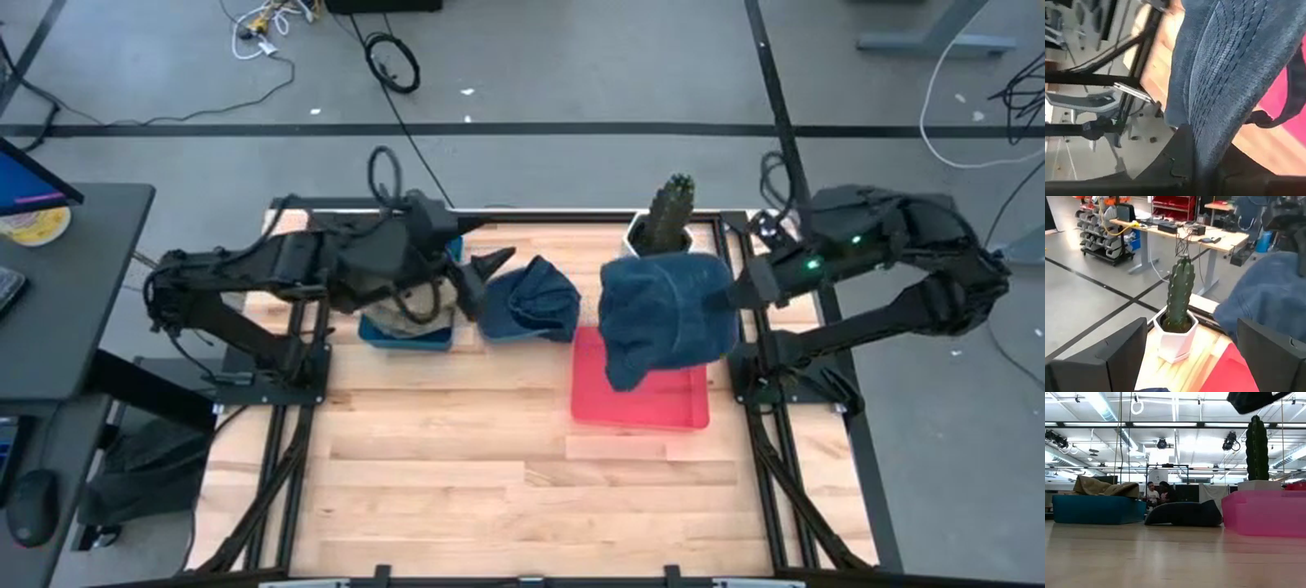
1. What is the distance between the camera and point 1137,153, in m? Round it. Reply in plain English.
The estimated depth of point 1137,153 from the camera is 2.6 m.
2. Depth to the hat near 1196,142, please. Use m. Round it. Reply in plain English.
The camera sees the hat near 1196,142 at a depth of 0.1 m.
3. Compute the depth of point 1056,29 in camera coordinates. Use m. Round it. Reply in plain English.
The camera's distance to point 1056,29 comes out to 4.2 m.
4. which of point 1153,112 and point 1203,114 does the camera see from farther away
Reply in plain English.
Depth comparison of point 1153,112 and point 1203,114: the farther is point 1153,112.
5. I want to know how far point 1056,163 is from the camera. Use m. Round it. Reply in plain English.
The estimated depth of point 1056,163 from the camera is 5.5 m.
6. Estimate the real-world distance between point 1153,112 and the hat near 1196,142. Use m. Round it. Reply in plain English.
Measured in 3D, the distance from point 1153,112 to the hat near 1196,142 is 0.7 m.
